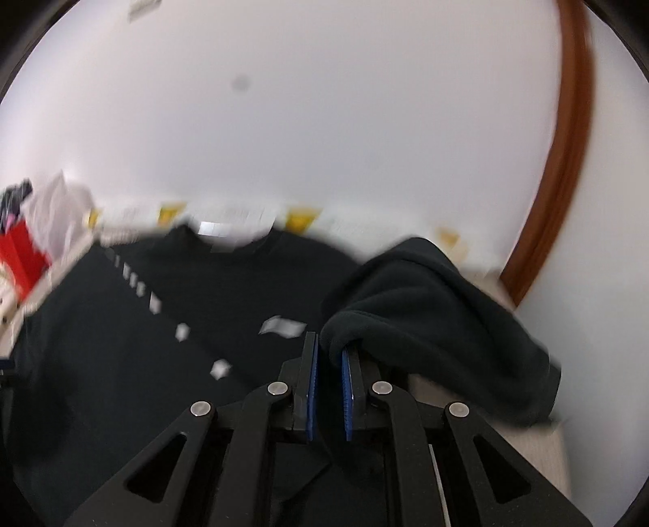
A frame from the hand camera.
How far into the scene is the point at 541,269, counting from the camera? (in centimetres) It's 36.1 cm away.
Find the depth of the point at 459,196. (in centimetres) Roughly 35.7 cm.
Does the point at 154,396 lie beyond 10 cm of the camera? Yes
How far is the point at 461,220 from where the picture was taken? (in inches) 15.1 in from the camera.
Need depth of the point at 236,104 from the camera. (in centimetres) The point at 236,104 sits about 28.4 cm away.
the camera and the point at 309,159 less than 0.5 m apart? Yes
